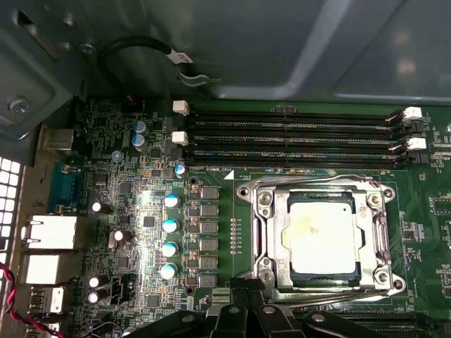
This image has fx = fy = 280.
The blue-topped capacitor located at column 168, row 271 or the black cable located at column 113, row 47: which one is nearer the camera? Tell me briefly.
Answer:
The black cable, it seems.
